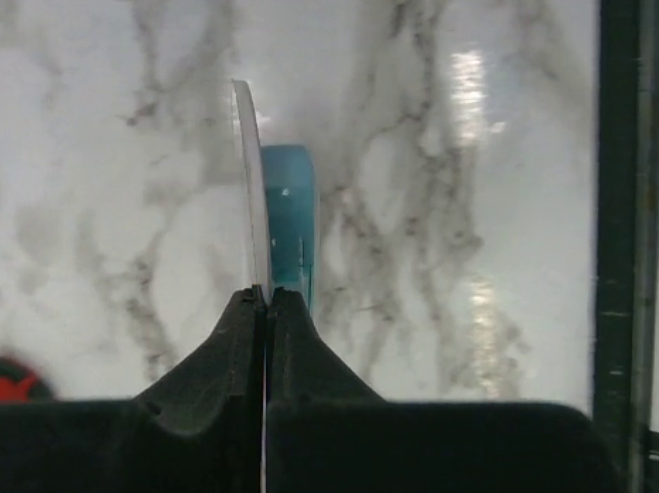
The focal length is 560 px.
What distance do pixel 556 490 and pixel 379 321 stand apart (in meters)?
0.23

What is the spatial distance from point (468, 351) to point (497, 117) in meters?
0.10

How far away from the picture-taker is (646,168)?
0.791 ft

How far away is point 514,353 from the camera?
260 mm

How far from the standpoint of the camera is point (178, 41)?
0.23 meters

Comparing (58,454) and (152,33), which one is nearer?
(58,454)

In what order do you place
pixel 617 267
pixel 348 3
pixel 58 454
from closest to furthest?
1. pixel 58 454
2. pixel 348 3
3. pixel 617 267

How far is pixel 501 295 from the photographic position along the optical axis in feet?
0.83

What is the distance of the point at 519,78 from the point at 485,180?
1.73 inches

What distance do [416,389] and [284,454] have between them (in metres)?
0.24

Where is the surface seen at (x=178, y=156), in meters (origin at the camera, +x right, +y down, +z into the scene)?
(-0.066, -0.040, 0.240)

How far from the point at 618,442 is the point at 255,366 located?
0.794ft

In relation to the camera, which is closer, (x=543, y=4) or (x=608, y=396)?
(x=543, y=4)

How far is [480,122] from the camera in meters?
0.24

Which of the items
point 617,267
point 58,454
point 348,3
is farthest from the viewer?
point 617,267

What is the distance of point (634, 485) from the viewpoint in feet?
0.90

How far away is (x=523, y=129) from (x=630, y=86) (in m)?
0.05

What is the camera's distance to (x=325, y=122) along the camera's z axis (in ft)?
0.78

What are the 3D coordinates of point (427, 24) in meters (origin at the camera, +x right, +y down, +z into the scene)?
(0.040, -0.092, 0.228)

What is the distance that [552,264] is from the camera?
25.1 centimetres

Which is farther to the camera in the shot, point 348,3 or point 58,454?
point 348,3

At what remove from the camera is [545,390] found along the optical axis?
0.866 ft

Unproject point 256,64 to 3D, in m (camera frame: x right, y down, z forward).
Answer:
(-0.031, -0.077, 0.232)
